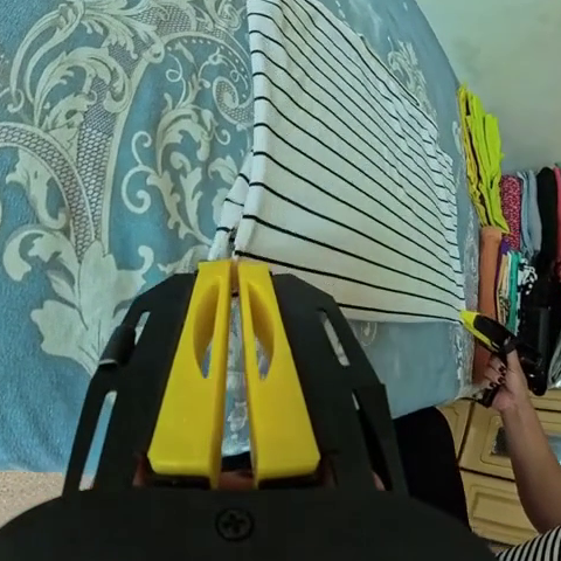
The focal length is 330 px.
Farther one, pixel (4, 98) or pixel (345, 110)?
Pixel (345, 110) is more distant.
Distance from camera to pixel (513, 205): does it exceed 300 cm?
No
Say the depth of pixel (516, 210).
Pixel (516, 210) sits about 186.3 cm away.
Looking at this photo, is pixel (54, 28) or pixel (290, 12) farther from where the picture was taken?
Pixel (290, 12), by depth.
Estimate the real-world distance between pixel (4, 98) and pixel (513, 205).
I get 248.4 cm.
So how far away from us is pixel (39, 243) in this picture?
Its depth is about 21.3 cm.
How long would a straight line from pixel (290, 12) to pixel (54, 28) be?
My estimate is 37.1 cm.
